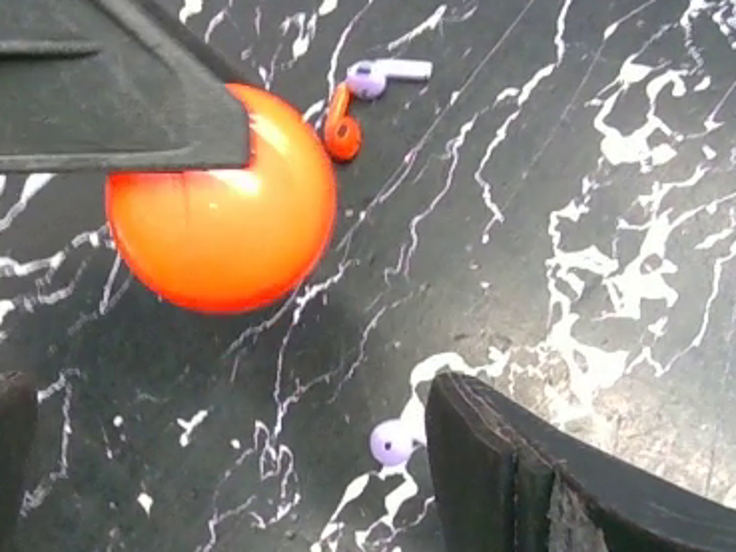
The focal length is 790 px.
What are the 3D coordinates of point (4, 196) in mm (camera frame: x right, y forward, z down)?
(-162, 336, -36)

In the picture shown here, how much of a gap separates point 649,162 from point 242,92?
0.617 feet

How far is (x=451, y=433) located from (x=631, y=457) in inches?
6.51

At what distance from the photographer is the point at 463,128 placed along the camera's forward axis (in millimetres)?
313

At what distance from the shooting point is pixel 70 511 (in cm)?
29.9

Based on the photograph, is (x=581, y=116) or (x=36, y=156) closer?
(x=36, y=156)

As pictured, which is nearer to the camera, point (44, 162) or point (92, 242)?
point (44, 162)

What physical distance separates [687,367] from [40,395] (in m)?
0.247

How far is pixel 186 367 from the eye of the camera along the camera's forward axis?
30.6cm

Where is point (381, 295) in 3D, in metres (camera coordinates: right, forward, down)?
(0.005, 0.302, 0.008)

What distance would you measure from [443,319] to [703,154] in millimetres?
110

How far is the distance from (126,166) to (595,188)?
198mm

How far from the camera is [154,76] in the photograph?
0.487 ft

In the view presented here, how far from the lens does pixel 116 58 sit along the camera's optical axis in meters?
0.147

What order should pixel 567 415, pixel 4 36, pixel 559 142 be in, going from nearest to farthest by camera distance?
pixel 4 36
pixel 567 415
pixel 559 142

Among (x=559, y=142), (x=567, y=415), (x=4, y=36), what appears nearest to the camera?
(x=4, y=36)

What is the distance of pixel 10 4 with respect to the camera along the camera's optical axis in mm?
144

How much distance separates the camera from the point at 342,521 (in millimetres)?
284

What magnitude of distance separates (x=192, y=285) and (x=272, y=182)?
0.028 metres

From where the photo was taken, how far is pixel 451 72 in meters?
0.319

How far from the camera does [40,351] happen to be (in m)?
0.316

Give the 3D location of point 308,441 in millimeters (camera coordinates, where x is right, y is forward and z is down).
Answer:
(-23, 293, 62)

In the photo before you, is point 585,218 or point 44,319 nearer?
point 585,218
